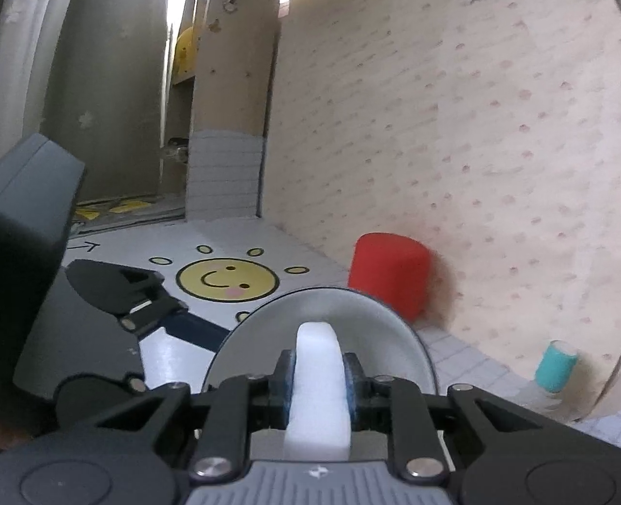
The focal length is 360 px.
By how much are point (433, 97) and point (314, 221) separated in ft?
0.849

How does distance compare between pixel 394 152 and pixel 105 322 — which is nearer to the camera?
pixel 105 322

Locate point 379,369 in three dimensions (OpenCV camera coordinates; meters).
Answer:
(0.028, 0.048, 0.140)

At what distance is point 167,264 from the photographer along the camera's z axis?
0.415 m

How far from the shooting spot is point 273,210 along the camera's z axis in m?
0.619

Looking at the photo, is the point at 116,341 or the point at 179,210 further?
the point at 179,210

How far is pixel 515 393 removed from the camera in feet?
0.795

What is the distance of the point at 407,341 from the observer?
0.134m

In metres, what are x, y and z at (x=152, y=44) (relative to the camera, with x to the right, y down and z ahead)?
(-0.339, -0.453, 0.618)

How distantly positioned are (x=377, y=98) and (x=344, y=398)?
0.369 meters

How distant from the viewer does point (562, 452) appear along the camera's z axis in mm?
45

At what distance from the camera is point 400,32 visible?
33.5 centimetres

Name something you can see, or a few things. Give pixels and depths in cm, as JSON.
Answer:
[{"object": "white sponge", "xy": [317, 351], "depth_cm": 11.3}, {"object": "bowl", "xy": [372, 327], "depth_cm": 14.0}, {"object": "teal-capped bottle", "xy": [554, 370], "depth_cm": 19.8}]

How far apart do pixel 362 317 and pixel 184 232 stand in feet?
1.475

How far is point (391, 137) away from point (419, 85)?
6.9 centimetres

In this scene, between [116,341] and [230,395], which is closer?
[230,395]

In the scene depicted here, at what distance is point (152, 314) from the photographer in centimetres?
16.8

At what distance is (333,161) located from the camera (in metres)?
0.465
